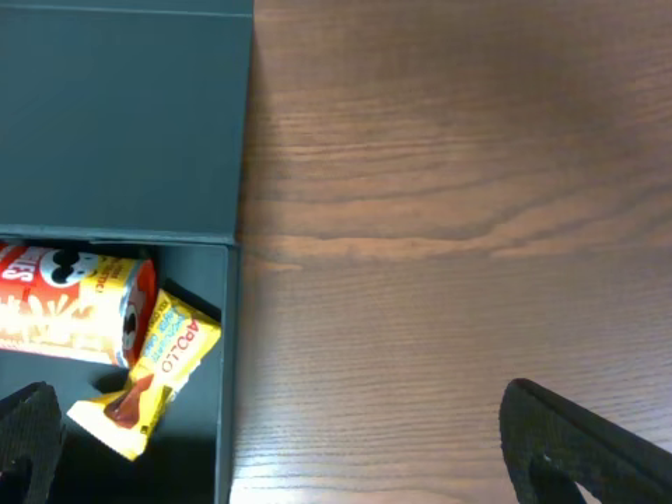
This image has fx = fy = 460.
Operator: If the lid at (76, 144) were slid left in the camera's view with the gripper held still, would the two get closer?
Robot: no
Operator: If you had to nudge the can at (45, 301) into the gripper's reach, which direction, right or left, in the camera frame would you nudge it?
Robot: right
